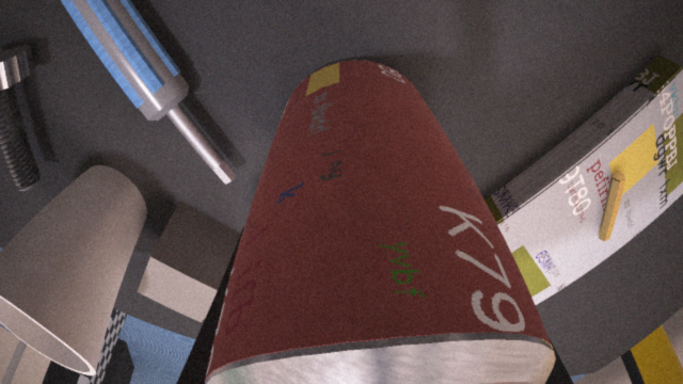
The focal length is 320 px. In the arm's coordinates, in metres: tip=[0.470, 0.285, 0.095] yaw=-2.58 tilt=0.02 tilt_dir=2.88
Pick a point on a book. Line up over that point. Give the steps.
Book: at (578, 180)
Going straight down, the gripper lands at: (361, 171)
Offset right in the image ≈ 0.118 m
Offset up in the image ≈ 0.005 m (measured in the arm's xy plane; from this camera angle, the point appears below the landing spot)
Image right, in the arm's axes = (cos(yaw), sin(yaw)) = (cos(-2.58), sin(-2.58)) = (-0.846, -0.533)
Image up, in the arm's axes = (-sin(yaw), cos(yaw)) = (0.533, -0.846)
Move = offset right · image right + offset up · image up = 0.118 · (-0.846, -0.533) + 0.005 · (0.533, -0.846) = (-0.097, -0.067) m
New position = tip + move = (0.470, 0.285) + (-0.097, -0.067) = (0.373, 0.218) m
Length of the move = √((-0.097)² + (-0.067)²) = 0.118 m
Lined up before moving (within 0.02 m)? 0.118 ≥ 0.02, so no
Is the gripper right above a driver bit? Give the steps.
Driver bit: at (612, 205)
Going straight down, the gripper lands at: (361, 171)
Offset right in the image ≈ 0.149 m
Offset up in the image ≈ -0.007 m
Image right, in the arm's axes = (cos(yaw), sin(yaw)) = (cos(-2.58), sin(-2.58)) = (-0.846, -0.533)
Image up, in the arm's axes = (-sin(yaw), cos(yaw)) = (0.533, -0.846)
Move = offset right · image right + offset up · image up = 0.149 · (-0.846, -0.533) + (-0.007) · (0.533, -0.846) = (-0.130, -0.073) m
New position = tip + move = (0.470, 0.285) + (-0.130, -0.073) = (0.340, 0.212) m
Length of the move = √((-0.130)² + (-0.073)²) = 0.149 m
Lined up (within 0.02 m)? 0.149 ≥ 0.02, so no
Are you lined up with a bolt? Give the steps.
Bolt: at (12, 118)
Going straight down, the gripper lands at: (361, 171)
Offset right in the image ≈ -0.187 m
Offset up in the image ≈ 0.055 m
Image right, in the arm's axes = (cos(yaw), sin(yaw)) = (cos(-2.58), sin(-2.58)) = (-0.846, -0.533)
Image up, in the arm's axes = (-sin(yaw), cos(yaw)) = (0.533, -0.846)
Move = offset right · image right + offset up · image up = -0.187 · (-0.846, -0.533) + 0.055 · (0.533, -0.846) = (0.188, 0.053) m
New position = tip + move = (0.470, 0.285) + (0.188, 0.053) = (0.658, 0.338) m
Length of the move = √(0.188² + 0.053²) = 0.195 m
Lined up (within 0.02 m)? 0.195 ≥ 0.02, so no
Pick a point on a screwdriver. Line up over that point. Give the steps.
Screwdriver: at (142, 68)
Going straight down, the gripper lands at: (361, 171)
Offset right in the image ≈ -0.087 m
Offset up in the image ≈ 0.063 m
Image right, in the arm's axes = (cos(yaw), sin(yaw)) = (cos(-2.58), sin(-2.58)) = (-0.846, -0.533)
Image up, in the arm's axes = (-sin(yaw), cos(yaw)) = (0.533, -0.846)
Move = offset right · image right + offset up · image up = -0.087 · (-0.846, -0.533) + 0.063 · (0.533, -0.846) = (0.107, -0.007) m
New position = tip + move = (0.470, 0.285) + (0.107, -0.007) = (0.577, 0.278) m
Length of the move = √(0.107² + (-0.007)²) = 0.107 m
Lined up before moving (within 0.02 m)? 0.107 ≥ 0.02, so no
